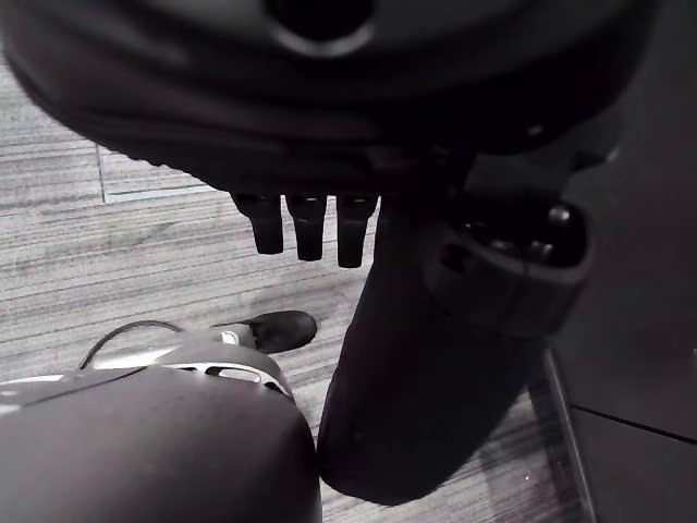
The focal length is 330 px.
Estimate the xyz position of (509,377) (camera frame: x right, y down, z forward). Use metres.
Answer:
(0.033, 0.022, 0.067)

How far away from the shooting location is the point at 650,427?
0.36 metres

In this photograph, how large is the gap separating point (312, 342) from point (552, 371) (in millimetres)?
403

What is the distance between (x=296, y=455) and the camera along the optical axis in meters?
0.09

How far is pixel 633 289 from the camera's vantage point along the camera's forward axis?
33.8 cm

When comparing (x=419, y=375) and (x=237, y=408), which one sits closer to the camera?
(x=419, y=375)

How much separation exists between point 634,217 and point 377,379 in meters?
0.37

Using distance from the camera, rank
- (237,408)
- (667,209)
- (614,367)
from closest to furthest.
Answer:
1. (237,408)
2. (667,209)
3. (614,367)

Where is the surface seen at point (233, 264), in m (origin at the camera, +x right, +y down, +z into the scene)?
(-0.215, -0.014, 0.618)

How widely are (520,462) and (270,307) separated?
616mm

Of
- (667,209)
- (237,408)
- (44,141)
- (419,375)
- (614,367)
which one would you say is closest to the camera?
(419,375)

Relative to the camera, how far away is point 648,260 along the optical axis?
31.6cm

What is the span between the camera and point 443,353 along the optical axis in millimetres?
69

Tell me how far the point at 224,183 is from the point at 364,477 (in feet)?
0.31

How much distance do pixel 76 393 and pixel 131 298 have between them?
0.56 metres

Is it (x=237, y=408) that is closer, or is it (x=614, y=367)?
(x=237, y=408)

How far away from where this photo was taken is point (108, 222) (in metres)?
0.58

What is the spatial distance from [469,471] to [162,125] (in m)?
0.80

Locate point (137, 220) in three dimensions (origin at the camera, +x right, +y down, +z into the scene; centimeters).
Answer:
(-37.7, -9.2, 59.4)

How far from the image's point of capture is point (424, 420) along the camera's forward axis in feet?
0.27

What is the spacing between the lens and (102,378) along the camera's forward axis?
133 millimetres

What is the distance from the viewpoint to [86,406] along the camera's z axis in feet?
0.30

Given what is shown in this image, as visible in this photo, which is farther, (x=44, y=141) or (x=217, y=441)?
(x=44, y=141)
